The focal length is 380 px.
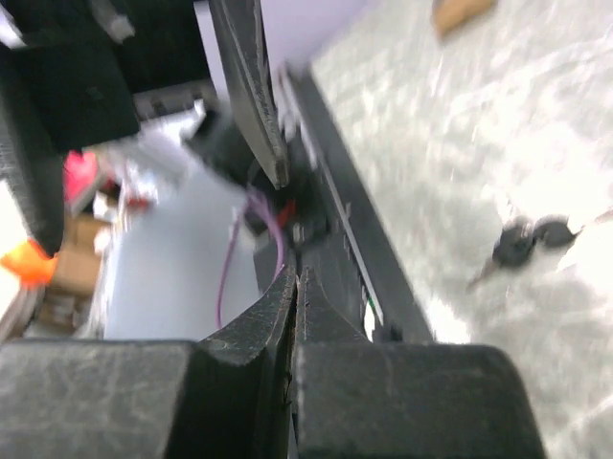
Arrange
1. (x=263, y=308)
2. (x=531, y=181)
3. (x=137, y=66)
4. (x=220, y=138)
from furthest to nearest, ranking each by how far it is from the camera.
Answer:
(x=220, y=138) → (x=531, y=181) → (x=137, y=66) → (x=263, y=308)

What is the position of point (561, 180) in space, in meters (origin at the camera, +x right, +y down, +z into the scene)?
(0.186, -0.035, 0.280)

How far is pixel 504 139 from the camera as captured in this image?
0.327m

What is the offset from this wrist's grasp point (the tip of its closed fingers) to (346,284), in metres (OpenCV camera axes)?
(0.037, 0.037, 0.217)

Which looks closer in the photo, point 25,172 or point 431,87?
point 25,172

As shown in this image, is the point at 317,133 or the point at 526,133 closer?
the point at 526,133

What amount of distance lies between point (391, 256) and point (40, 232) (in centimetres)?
28.4

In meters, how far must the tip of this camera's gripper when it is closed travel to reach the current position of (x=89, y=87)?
0.123

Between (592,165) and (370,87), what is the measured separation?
286 mm

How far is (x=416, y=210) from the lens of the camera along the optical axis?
1.161ft

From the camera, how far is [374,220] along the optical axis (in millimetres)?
384

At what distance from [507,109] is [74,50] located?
13.05 inches

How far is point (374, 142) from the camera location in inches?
17.15

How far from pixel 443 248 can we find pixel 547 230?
0.256ft

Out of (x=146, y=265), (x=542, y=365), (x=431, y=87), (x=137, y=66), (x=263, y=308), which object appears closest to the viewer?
(x=263, y=308)

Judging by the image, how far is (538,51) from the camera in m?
0.344

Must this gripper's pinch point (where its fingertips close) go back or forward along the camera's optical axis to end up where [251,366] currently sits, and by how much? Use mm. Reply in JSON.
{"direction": "back", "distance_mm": 106}

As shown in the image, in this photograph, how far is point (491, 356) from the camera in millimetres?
33

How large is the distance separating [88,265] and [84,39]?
231.1cm

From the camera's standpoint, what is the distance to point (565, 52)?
32.6 centimetres

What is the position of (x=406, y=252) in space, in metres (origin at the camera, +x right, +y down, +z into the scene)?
(0.084, 0.023, 0.340)

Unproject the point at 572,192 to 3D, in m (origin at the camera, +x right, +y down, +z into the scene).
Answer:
(0.188, -0.025, 0.271)

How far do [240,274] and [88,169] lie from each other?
0.970 m

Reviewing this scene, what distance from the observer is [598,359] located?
221mm

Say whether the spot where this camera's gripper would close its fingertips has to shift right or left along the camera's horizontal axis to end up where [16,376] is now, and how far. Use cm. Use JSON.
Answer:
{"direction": "left", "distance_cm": 2.0}

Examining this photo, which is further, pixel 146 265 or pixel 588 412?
pixel 146 265

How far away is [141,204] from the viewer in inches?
32.21
